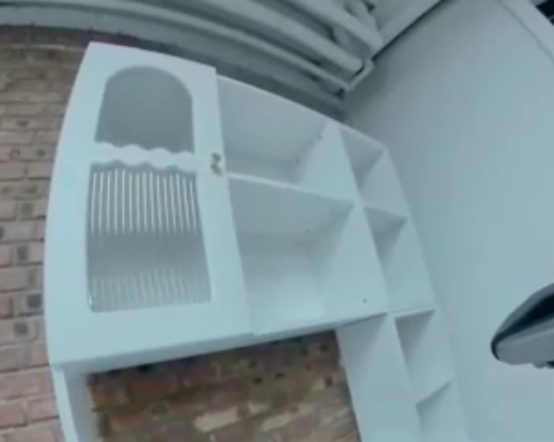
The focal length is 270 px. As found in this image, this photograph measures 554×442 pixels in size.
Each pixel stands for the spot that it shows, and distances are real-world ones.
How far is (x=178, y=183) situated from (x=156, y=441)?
22.53 inches

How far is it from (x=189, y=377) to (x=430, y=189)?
3.997 feet

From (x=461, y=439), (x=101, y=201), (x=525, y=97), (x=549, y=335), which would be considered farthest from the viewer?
(x=525, y=97)

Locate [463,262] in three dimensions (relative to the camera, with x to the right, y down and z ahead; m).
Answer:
(0.760, 0.131, 0.983)

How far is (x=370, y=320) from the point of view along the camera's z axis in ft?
2.32

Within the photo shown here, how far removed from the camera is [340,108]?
1.76 metres

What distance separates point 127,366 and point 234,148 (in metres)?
0.73

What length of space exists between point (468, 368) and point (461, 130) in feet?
3.39

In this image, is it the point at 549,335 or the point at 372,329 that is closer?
the point at 549,335

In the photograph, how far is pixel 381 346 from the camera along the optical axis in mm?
665

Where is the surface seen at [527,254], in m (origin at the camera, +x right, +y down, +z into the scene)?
(0.911, 0.062, 0.784)

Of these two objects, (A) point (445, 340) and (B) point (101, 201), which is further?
(A) point (445, 340)

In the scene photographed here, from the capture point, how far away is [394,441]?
55.9 cm

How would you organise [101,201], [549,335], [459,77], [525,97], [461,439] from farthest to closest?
[459,77] > [525,97] > [461,439] > [101,201] > [549,335]

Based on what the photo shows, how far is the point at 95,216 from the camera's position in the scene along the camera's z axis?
1.342 ft

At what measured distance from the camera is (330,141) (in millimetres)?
935

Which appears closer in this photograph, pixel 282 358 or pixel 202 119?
pixel 202 119

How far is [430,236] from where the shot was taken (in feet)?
3.73

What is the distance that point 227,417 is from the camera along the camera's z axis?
1.975 feet

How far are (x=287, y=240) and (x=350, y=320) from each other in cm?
37.7

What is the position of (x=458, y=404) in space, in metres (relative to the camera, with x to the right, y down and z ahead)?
(0.595, 0.575, 0.647)

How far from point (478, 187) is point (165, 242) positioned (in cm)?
115.4

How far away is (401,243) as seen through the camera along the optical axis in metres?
0.95
